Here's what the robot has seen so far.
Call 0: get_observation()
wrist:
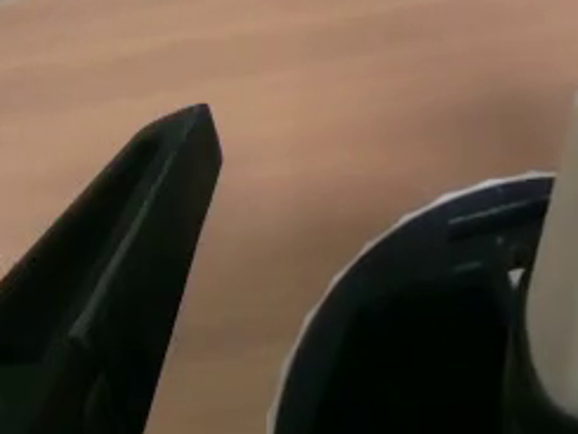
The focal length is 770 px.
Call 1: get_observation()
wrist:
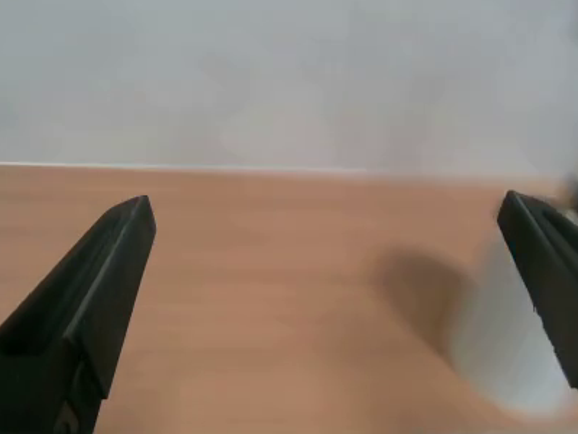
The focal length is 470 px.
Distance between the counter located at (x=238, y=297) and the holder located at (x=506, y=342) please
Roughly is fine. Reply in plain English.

The vector from the counter located at (x=238, y=297) to the holder located at (x=506, y=342) has a length of 34 cm.

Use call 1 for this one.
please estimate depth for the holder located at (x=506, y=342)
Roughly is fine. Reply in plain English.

The holder located at (x=506, y=342) sits 47 cm from the camera.

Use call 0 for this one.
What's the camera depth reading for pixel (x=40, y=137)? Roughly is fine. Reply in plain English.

Pixel (x=40, y=137) appears at a camera distance of 51 cm.

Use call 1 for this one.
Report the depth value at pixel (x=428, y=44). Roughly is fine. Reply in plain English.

From where the picture was taken, pixel (x=428, y=44) is about 85 cm away.

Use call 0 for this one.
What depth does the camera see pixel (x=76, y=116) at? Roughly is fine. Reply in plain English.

The photo places pixel (x=76, y=116) at a depth of 52 cm.

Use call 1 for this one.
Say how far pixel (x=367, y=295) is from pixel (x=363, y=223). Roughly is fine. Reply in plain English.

A straight line from pixel (x=367, y=295) to pixel (x=363, y=223) would be 19 cm long.

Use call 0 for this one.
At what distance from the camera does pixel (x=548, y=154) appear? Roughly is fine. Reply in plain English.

In camera coordinates, pixel (x=548, y=154) has a depth of 45 cm.

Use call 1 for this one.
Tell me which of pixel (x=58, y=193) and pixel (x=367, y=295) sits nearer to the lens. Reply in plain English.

Measured from the camera, the closer of pixel (x=58, y=193) and pixel (x=367, y=295) is pixel (x=367, y=295).

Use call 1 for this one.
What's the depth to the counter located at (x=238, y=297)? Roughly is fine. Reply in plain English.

The distance between the lens and the counter located at (x=238, y=297) is 64 cm.

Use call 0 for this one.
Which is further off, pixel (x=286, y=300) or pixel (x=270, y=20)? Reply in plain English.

Of the two, pixel (x=286, y=300) and pixel (x=270, y=20), the farther is pixel (x=270, y=20).

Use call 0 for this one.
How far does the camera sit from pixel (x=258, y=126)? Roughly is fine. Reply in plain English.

The distance from the camera to pixel (x=258, y=126) is 49 cm.

